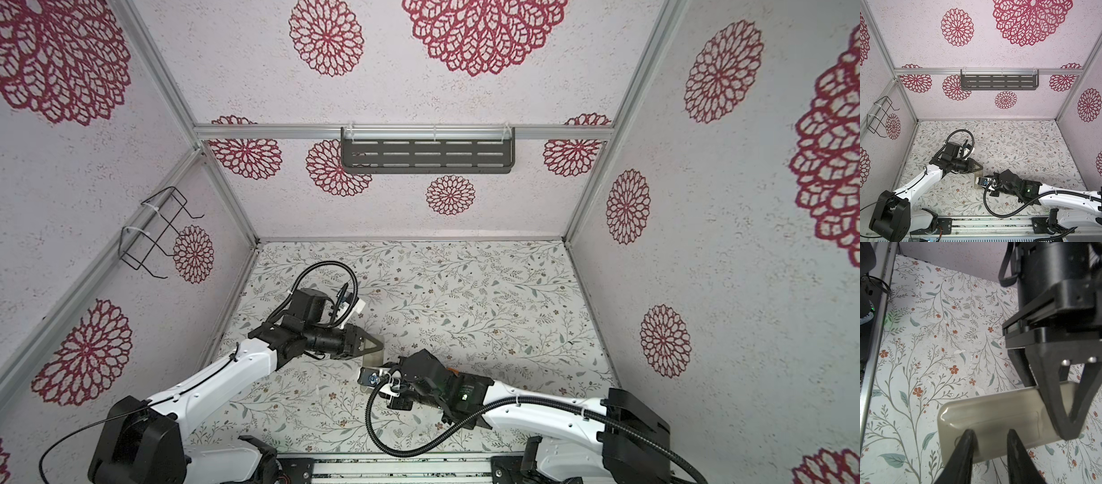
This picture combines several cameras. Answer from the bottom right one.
You point straight at the remote control at (997,416) after moving 0.7 cm to the right and 0.6 cm up.
Along the camera's viewing axis, the remote control at (997,416) is 10.3 cm out.
